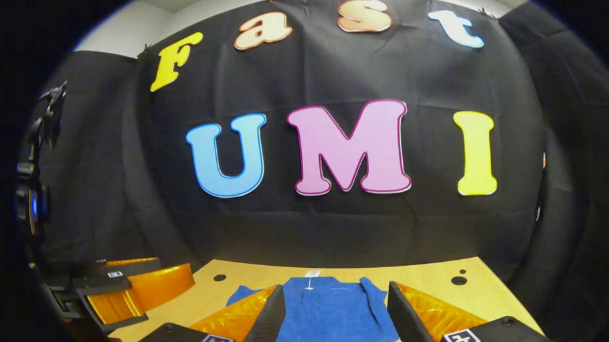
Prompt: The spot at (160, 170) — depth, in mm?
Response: 845mm

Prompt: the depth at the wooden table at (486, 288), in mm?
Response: 367mm

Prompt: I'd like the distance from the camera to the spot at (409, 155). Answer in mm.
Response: 582mm

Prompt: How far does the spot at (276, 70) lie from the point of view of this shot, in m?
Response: 0.682m

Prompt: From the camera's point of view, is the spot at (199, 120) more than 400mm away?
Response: yep

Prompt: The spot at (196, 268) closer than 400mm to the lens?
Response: nope

